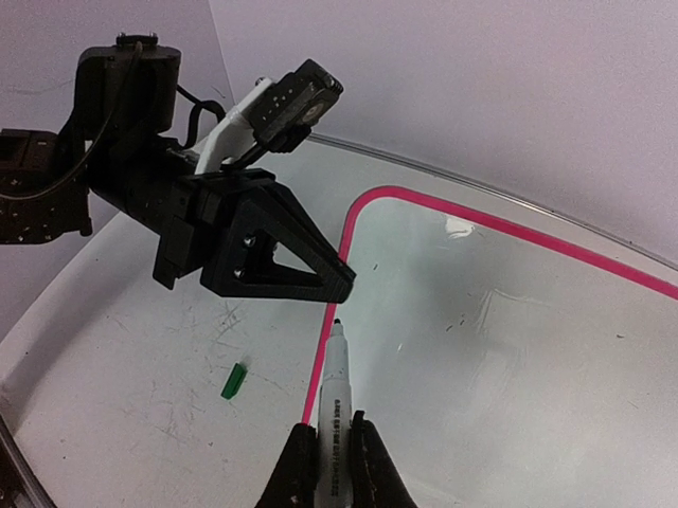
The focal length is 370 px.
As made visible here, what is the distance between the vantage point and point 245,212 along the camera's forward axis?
19.4 centimetres

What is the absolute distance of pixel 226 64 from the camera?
0.710m

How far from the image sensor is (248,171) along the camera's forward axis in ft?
0.740

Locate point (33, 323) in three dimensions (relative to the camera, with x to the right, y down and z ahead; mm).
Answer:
(-489, 115, 455)

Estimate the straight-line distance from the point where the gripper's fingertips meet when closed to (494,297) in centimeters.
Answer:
11.9

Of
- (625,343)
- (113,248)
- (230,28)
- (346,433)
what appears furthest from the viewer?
(230,28)

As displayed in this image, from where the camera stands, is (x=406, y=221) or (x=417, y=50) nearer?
(x=406, y=221)

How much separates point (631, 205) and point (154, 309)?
72.1 centimetres

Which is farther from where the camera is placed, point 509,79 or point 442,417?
point 509,79

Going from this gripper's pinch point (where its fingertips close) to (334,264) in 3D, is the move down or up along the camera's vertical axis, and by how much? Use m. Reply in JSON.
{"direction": "up", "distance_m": 0.045}

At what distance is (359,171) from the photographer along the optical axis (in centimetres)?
59.2

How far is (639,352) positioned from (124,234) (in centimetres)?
67.3

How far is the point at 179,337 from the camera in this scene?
0.426 metres

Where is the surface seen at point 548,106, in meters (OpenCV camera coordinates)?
(0.302, -0.205, 0.419)

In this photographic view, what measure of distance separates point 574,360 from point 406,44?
48.8 cm

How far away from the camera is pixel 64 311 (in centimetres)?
46.6

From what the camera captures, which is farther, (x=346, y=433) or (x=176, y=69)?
(x=176, y=69)

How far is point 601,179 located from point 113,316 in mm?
744

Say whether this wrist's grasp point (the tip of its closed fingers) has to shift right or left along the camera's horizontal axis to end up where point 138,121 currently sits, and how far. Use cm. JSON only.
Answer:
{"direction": "left", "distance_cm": 12.2}

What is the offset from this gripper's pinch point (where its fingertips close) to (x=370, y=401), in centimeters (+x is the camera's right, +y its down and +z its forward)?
(2.3, 4.6, 13.1)

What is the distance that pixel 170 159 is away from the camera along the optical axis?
218 mm

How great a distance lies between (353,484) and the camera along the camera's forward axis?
7.0 centimetres

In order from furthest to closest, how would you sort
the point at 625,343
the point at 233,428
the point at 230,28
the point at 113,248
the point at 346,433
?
the point at 230,28, the point at 113,248, the point at 233,428, the point at 625,343, the point at 346,433

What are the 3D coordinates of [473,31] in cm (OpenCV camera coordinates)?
(19.2, -30.1, 40.5)

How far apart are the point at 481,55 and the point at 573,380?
1.446 ft

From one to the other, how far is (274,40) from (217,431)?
64.0 cm

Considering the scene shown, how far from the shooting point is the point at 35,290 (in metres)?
0.500
